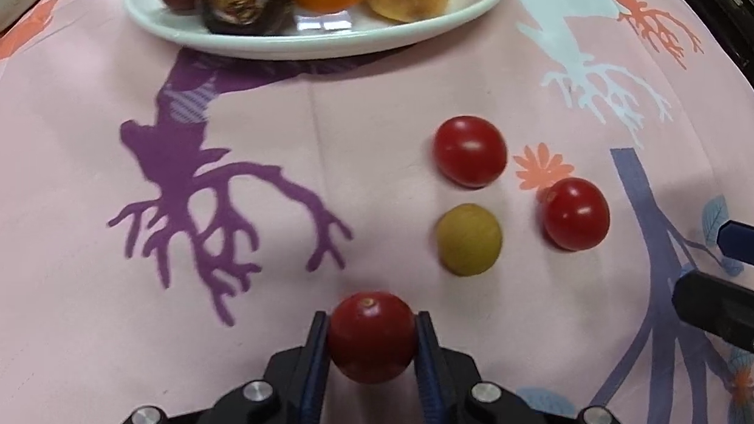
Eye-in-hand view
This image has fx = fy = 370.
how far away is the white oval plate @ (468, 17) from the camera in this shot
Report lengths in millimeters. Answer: about 154 mm
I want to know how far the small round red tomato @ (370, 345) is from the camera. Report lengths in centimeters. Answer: about 10.3 cm
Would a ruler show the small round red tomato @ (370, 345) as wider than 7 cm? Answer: no
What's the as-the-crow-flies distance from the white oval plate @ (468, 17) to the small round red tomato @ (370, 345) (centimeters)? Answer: about 15.1 cm
